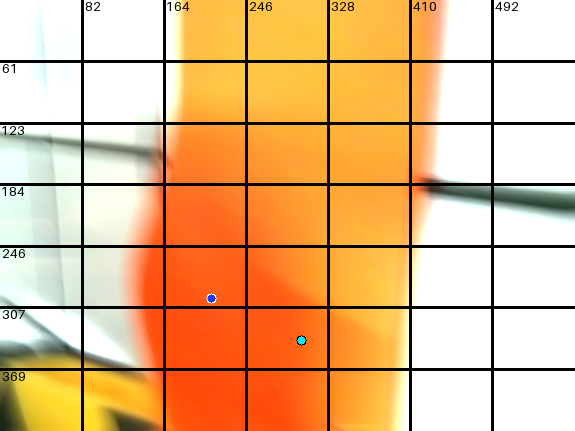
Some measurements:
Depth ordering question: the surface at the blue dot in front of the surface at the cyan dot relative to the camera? no
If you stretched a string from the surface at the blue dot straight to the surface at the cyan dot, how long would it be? About 1.6 inches.
